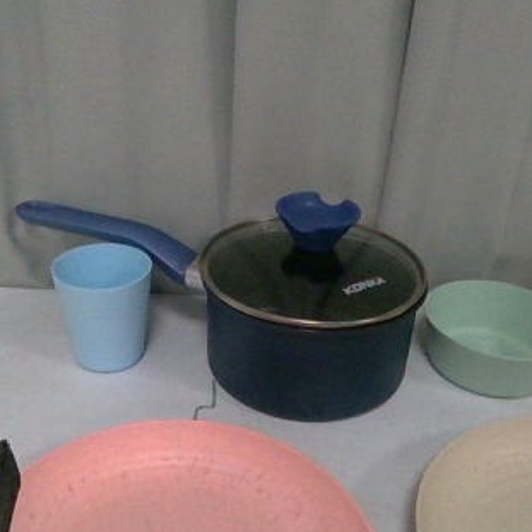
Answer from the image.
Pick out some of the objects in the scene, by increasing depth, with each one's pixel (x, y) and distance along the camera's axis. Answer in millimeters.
dark blue saucepan: [313, 351], 469 mm
light blue cup: [103, 289], 500 mm

